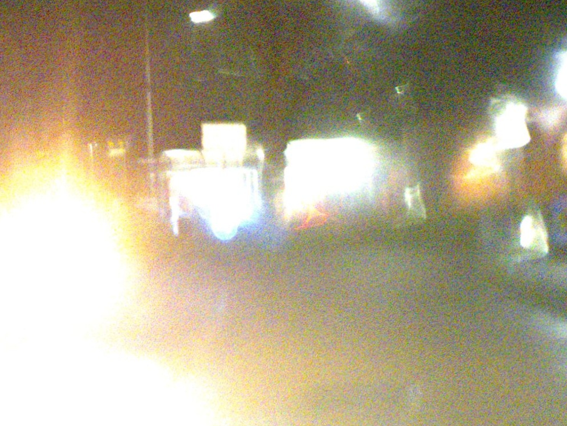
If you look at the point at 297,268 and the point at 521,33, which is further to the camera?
the point at 297,268

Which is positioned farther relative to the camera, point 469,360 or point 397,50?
point 397,50

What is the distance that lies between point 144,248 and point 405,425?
34993mm

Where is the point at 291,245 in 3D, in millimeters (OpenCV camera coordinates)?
(192, 753, 46763)

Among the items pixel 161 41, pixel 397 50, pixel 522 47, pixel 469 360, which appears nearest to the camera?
pixel 469 360

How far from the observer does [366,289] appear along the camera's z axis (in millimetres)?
46770

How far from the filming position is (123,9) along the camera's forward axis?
4871 centimetres

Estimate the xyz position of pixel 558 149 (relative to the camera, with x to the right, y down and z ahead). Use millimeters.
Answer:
(5190, -1202, 37561)

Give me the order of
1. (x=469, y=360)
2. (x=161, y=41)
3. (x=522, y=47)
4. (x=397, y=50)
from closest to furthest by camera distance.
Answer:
(x=469, y=360) → (x=522, y=47) → (x=161, y=41) → (x=397, y=50)

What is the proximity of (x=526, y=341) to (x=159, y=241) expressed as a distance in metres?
29.4

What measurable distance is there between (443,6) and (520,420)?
36.1 metres

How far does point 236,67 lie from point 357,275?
18.5ft

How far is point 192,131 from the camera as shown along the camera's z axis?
4665 centimetres

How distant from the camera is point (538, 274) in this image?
30.1 metres

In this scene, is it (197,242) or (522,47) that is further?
(197,242)

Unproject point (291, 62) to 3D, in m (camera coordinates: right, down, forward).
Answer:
(0.18, -3.50, 46.63)

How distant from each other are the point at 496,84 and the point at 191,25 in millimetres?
10968

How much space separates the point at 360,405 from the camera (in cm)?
1322

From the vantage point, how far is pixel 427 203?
57808 mm

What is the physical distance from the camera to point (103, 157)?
46.5m

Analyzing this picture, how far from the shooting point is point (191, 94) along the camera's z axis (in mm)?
46674

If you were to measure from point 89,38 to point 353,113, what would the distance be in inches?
321

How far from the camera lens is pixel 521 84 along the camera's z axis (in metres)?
37.6
